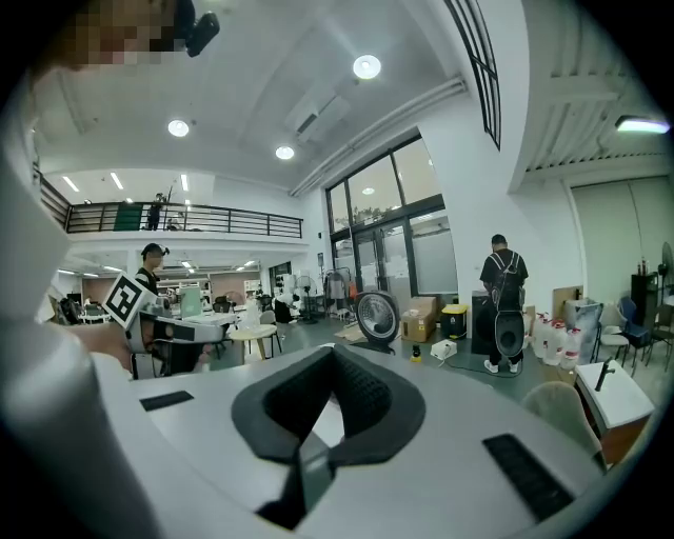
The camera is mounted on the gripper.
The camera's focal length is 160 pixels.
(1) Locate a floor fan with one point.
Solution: column 378, row 313
